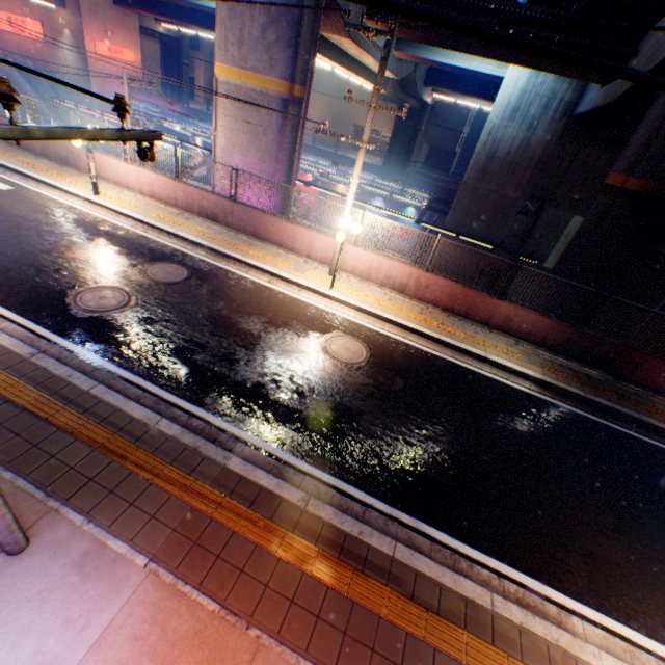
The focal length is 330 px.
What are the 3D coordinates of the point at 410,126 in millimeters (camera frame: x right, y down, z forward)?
(8634, -22700, 36594)

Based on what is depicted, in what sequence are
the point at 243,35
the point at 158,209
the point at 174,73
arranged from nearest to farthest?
the point at 243,35 → the point at 158,209 → the point at 174,73

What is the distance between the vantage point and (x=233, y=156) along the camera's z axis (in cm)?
1341

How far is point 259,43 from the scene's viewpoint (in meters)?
11.2

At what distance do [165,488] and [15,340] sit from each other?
14.4 ft

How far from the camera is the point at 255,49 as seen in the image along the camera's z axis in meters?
11.3

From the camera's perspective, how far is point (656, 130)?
29.0 feet

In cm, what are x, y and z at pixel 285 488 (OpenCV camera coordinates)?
(-72, 237, 504)

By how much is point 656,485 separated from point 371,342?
22.9 ft

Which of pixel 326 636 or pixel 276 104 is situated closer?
pixel 326 636

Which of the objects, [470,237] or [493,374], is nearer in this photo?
[493,374]

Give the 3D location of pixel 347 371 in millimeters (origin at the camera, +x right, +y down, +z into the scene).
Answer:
(361, 934, 7969)

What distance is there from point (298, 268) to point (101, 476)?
8.40m

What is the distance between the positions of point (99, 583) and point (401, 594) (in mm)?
3561

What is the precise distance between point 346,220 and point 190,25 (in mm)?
35645

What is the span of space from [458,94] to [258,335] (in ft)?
95.3

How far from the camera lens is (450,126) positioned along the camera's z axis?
44812 millimetres

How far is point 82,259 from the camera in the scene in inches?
367

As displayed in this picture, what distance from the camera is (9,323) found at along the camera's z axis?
6742 mm

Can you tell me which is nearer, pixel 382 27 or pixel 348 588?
pixel 348 588

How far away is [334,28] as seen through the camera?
12516 millimetres

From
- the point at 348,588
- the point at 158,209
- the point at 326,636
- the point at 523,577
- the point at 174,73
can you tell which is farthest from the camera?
the point at 174,73

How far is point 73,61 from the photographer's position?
109 ft
